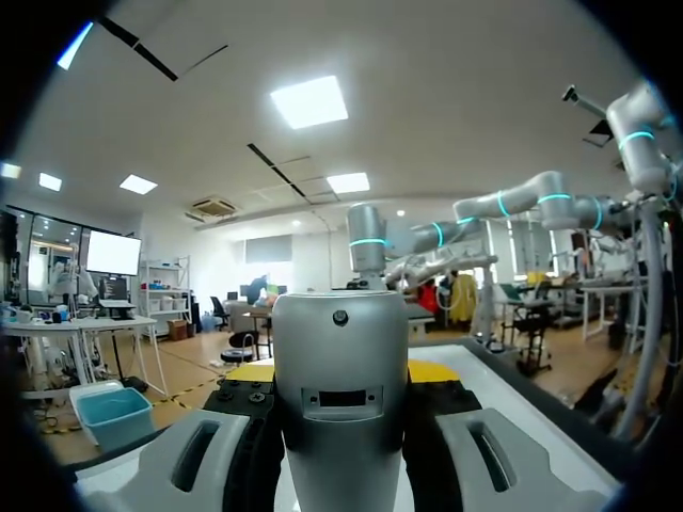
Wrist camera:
Input: what's the gap in depth from point (343, 160) to point (301, 237)
Use feet. Return JSON.
Output: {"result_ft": 8.7}
Input: How far is point (337, 136) located from point (343, 160) in feet? Return JSON.
Output: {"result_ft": 1.8}
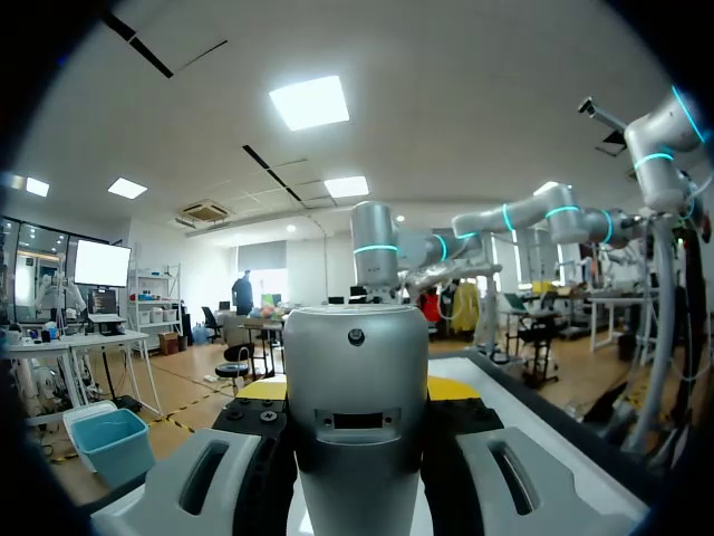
Input: what's the gap in depth from point (548, 179) to point (314, 228)
Use feet. Return JSON.
Output: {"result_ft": 7.4}
Input: How far is point (449, 223) located from point (314, 228) in feet? Return JSON.
Output: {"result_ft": 9.9}
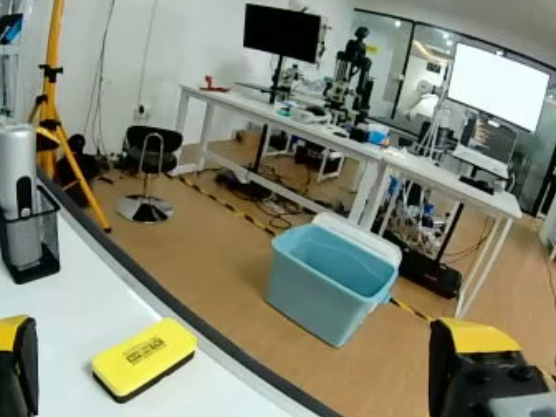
Input: what's the gap in depth from the eraser near (144, 358) to point (341, 38)
Use feet. Return JSON.
Output: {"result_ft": 16.6}
Input: How far is the holder near (30, 237) located from the eraser near (144, 358) in feet? Return JSON.
Output: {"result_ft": 0.7}
